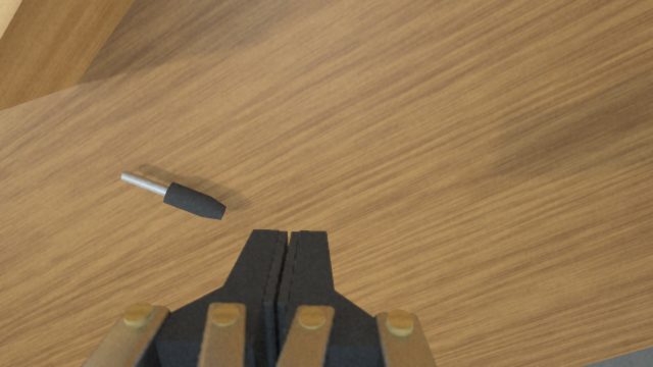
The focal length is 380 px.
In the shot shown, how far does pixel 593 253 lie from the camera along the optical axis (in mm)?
154

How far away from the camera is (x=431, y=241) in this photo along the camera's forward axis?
6.12 inches

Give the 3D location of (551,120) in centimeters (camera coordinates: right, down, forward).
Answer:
(7.8, -2.2, 13.1)

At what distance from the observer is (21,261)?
17.1cm

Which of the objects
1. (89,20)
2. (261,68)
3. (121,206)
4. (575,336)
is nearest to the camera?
(89,20)

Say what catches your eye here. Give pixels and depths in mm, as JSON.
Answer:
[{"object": "plug", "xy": [180, 197], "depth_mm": 142}]

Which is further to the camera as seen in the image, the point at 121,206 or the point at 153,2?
the point at 121,206

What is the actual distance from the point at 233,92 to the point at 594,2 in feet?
0.38

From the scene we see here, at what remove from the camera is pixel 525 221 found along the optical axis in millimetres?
149

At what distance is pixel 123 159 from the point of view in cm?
14.5

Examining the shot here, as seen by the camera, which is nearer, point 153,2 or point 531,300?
point 153,2

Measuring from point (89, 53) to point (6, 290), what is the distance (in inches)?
5.22

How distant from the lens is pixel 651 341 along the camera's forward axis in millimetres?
175

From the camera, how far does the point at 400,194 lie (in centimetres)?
14.6

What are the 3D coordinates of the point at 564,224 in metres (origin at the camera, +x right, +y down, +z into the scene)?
(0.094, 0.016, 0.149)

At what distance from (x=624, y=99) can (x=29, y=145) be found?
0.21 metres

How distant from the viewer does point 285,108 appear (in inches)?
5.24

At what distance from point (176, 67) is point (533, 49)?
4.64 inches
